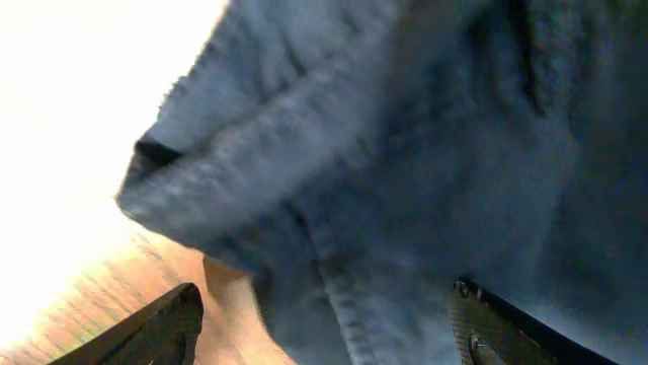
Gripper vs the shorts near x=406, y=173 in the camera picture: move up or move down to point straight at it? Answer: I'd say up.
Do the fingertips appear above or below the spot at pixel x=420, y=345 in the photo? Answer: In the photo, the fingertips are above the spot at pixel x=420, y=345.
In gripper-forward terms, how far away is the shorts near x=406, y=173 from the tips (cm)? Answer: 1.2 centimetres forward.
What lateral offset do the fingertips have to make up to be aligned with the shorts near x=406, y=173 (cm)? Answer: Should be 2.3 centimetres right.
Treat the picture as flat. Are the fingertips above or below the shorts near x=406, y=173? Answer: In the picture, the fingertips are below the shorts near x=406, y=173.
